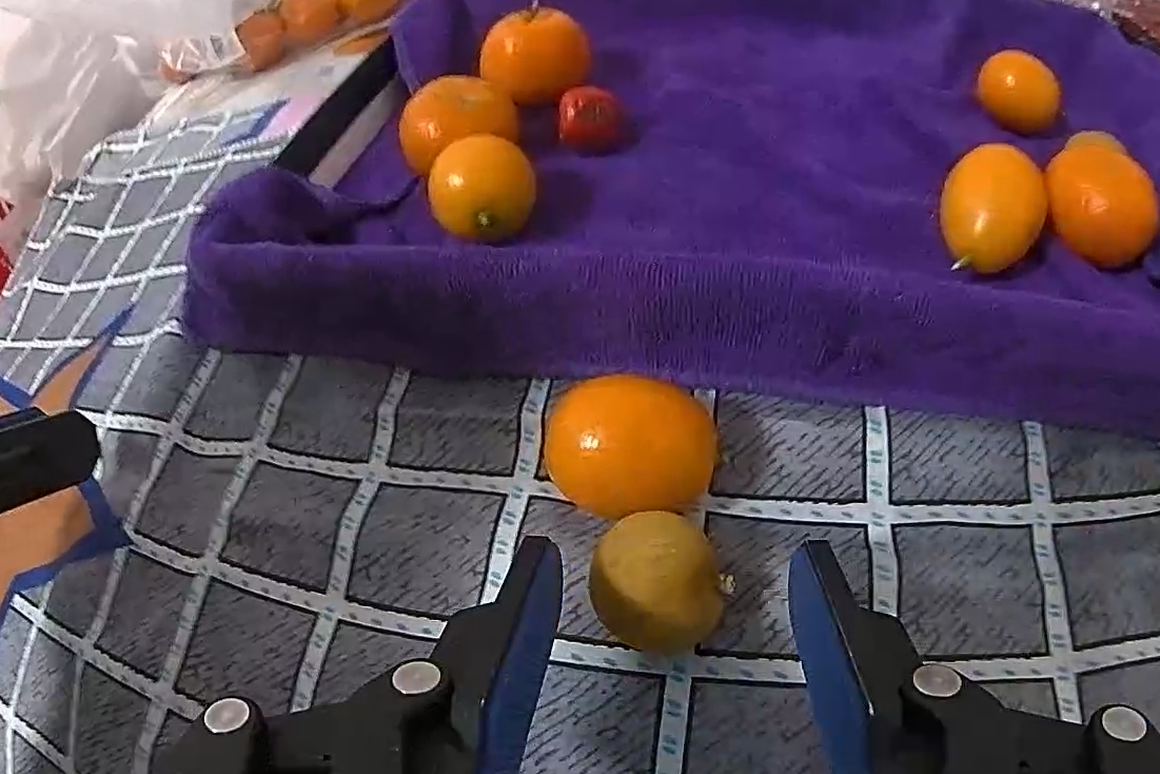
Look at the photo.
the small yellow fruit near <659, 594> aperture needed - 3cm
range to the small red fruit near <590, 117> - 20cm
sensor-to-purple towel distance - 13cm
